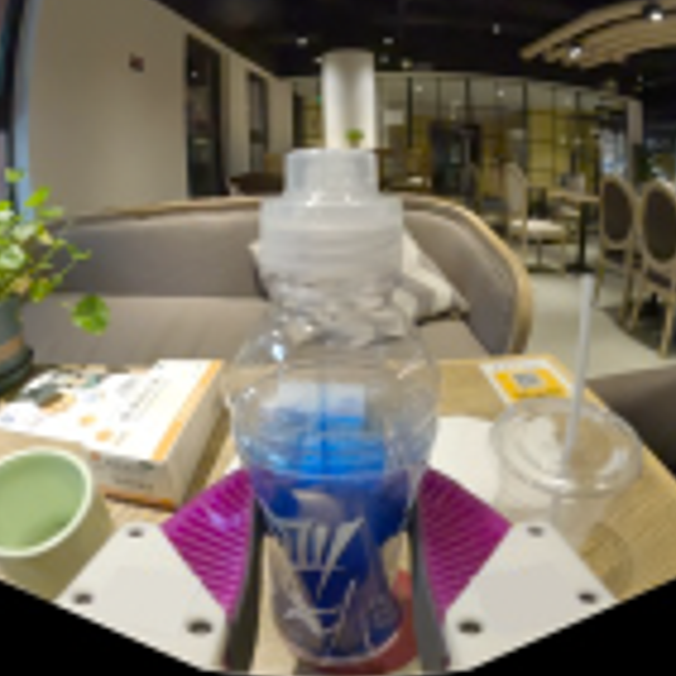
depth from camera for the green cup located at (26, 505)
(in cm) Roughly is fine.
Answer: 21 cm.
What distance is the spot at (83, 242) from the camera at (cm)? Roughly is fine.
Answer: 136 cm.
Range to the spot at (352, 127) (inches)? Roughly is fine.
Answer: 185 in.
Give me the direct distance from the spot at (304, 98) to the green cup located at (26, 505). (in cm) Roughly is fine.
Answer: 673 cm.
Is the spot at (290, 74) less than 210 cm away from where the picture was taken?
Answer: No.
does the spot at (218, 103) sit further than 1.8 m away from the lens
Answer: Yes.
